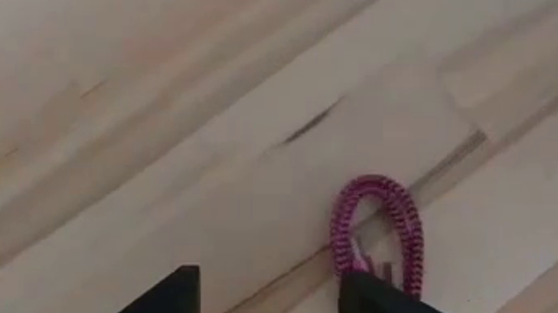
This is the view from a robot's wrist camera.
Q1. At what distance from the camera does the surface at 539,225 appear? Reply in plain English.
A1. Estimated at 0.193 metres.

Q2. Would you say the surface at 540,38 sits under 0.09 metres away from the camera?
A2. Nope

Q3. depth of the surface at 408,106
Reply in plain English.
A3. Approximately 0.194 metres.

Q4. What's the depth to the surface at 371,17? Reply in plain English.
A4. The surface at 371,17 sits about 0.197 metres away.

Q5. distance camera the surface at 416,2
Reply in plain English.
A5. The camera is 0.201 metres from the surface at 416,2.

Q6. Find the depth of the surface at 201,59. Reply in plain English.
A6. 0.187 metres.

